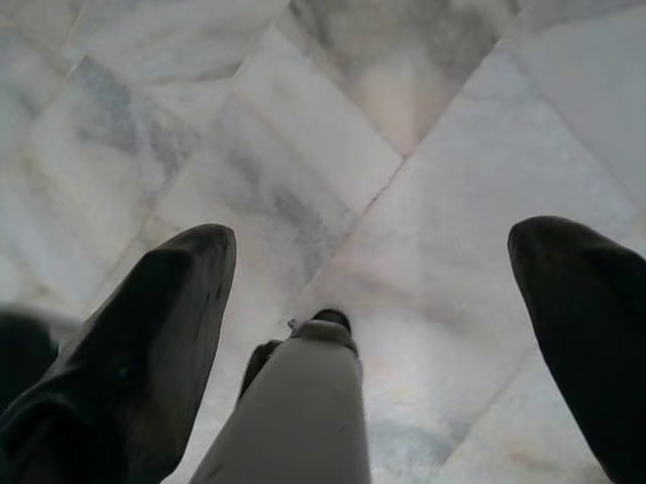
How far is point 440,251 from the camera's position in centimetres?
62.0

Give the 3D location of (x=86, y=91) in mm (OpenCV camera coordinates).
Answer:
(-405, -249, 691)

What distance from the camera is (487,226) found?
61.7 centimetres

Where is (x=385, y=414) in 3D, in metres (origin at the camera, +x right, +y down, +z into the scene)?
(0.092, 0.269, 0.618)

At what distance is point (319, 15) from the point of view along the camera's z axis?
0.654 m

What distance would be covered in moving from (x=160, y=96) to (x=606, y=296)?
2.390ft

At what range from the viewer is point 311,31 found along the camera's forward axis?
0.653 metres

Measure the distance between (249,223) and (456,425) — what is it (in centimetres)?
44.0

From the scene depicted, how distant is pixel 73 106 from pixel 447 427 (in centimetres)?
80.1

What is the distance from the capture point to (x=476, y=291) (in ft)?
2.016

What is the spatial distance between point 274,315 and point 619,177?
558 millimetres

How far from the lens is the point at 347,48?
646mm

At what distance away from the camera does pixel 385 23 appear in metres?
0.642

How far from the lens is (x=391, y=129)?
2.076 ft

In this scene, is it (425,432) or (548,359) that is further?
(425,432)

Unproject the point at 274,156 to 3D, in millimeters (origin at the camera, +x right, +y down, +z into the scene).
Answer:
(-80, -128, 649)

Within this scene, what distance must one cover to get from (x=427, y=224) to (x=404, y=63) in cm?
25.5

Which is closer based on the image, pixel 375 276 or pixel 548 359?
pixel 548 359

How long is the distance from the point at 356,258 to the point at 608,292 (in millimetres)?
562

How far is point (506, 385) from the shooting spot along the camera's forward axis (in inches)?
23.99
